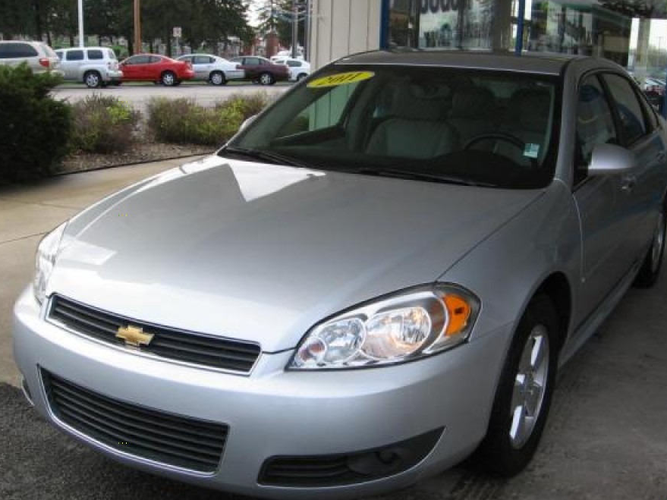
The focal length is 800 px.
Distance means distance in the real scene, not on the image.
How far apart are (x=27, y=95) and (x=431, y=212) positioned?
6642 mm

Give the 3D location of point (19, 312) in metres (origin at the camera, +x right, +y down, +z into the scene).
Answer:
(-1.11, 0.22, 2.88)

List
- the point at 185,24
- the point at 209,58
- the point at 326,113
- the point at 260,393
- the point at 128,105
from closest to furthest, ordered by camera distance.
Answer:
the point at 260,393, the point at 326,113, the point at 128,105, the point at 209,58, the point at 185,24

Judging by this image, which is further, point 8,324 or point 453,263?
point 8,324

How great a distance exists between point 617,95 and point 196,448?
319 centimetres

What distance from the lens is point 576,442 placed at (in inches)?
130

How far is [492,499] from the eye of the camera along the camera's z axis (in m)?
2.88

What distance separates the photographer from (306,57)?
65.4 metres

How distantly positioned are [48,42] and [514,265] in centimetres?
7122

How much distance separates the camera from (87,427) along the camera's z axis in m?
2.66

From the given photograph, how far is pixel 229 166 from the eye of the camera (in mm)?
3774

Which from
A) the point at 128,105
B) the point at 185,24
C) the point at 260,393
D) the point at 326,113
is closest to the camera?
the point at 260,393

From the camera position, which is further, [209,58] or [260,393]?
[209,58]

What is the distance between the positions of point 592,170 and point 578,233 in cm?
32

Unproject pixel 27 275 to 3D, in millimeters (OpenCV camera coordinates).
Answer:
(-2095, 176, 5557)

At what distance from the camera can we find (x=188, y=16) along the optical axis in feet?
202

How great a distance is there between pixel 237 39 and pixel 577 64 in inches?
2720

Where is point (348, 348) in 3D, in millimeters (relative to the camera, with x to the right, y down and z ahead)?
(45, 293, 2386)

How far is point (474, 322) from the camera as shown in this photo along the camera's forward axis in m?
2.49

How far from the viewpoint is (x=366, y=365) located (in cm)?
236

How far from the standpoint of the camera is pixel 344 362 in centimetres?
236

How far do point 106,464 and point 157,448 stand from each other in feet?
2.64

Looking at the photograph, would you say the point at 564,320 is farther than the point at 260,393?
Yes
